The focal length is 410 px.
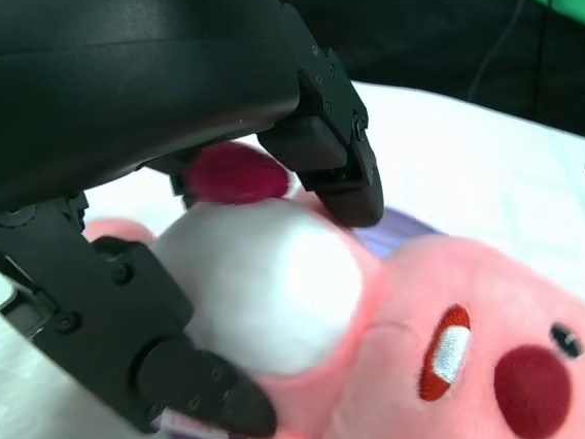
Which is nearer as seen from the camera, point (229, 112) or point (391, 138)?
point (229, 112)

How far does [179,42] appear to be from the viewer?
0.067 metres

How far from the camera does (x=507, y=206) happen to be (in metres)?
0.347

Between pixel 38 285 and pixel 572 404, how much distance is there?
0.139 meters

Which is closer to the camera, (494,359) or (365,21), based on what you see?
(494,359)

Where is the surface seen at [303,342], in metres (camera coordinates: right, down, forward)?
(0.003, 0.038, 0.127)

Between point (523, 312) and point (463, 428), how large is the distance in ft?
0.143

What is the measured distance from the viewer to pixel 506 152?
0.411m

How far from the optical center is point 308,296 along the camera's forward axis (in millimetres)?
129

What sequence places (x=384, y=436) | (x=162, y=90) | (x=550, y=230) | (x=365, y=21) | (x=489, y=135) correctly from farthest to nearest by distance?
(x=365, y=21)
(x=489, y=135)
(x=550, y=230)
(x=384, y=436)
(x=162, y=90)

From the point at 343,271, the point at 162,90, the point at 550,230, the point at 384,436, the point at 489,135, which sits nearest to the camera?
the point at 162,90

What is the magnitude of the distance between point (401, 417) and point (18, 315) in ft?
0.332

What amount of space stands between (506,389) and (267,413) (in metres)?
0.071

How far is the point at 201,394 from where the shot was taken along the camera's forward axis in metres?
0.100

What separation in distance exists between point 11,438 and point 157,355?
128 mm

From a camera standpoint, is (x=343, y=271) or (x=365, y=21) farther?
(x=365, y=21)

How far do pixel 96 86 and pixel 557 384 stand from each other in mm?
137

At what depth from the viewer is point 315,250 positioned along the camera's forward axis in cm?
13.7

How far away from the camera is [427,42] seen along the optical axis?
673 millimetres

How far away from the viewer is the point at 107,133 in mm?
62

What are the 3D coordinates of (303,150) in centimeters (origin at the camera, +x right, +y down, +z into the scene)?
(0.3, -2.1, 12.8)

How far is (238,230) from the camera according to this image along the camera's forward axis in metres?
0.134

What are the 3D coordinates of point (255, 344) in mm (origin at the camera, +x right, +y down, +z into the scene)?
(-11, 37, 122)
